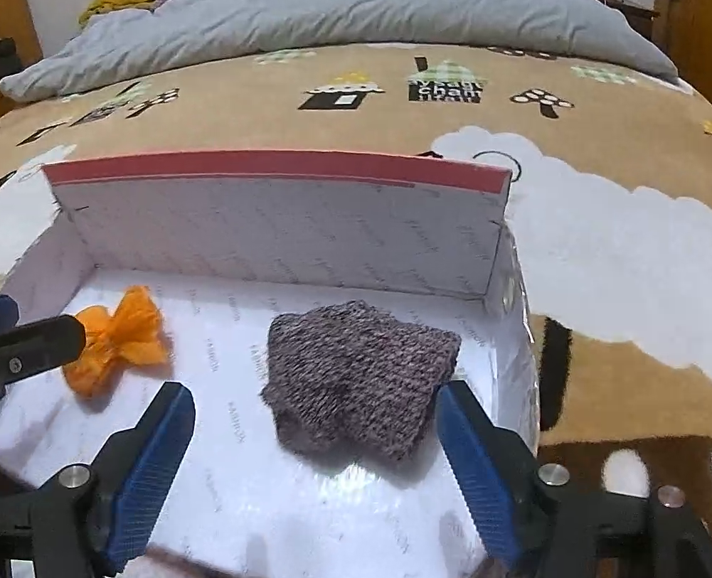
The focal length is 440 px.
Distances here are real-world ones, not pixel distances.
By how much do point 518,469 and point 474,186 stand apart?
131 millimetres

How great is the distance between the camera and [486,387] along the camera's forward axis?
0.201 metres

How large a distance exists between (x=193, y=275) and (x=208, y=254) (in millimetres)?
25

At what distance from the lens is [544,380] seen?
20.3 cm

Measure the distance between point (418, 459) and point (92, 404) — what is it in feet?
0.564

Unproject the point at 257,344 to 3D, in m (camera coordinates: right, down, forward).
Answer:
(-0.052, 0.030, 0.229)

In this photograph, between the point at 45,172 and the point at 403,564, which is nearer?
the point at 403,564

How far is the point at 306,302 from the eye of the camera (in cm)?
25.0

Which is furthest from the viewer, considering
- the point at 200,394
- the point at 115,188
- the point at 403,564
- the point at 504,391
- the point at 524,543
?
the point at 115,188

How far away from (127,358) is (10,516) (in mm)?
165

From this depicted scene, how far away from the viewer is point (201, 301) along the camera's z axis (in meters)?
0.255

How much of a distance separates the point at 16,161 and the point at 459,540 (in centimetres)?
77.1

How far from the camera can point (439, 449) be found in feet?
0.594

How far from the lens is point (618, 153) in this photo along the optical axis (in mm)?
390

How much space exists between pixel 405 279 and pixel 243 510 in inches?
5.70

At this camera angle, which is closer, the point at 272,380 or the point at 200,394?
the point at 272,380

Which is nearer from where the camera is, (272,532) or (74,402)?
(272,532)

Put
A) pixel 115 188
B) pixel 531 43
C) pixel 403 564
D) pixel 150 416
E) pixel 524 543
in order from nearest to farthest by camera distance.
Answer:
pixel 524 543 → pixel 150 416 → pixel 403 564 → pixel 115 188 → pixel 531 43

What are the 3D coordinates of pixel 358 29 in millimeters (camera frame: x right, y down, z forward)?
(13, -499, 740)

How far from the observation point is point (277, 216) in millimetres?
224

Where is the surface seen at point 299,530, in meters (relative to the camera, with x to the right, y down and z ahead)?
(-0.021, 0.099, 0.159)

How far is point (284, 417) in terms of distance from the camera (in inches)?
7.13

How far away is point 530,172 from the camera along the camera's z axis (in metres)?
0.350
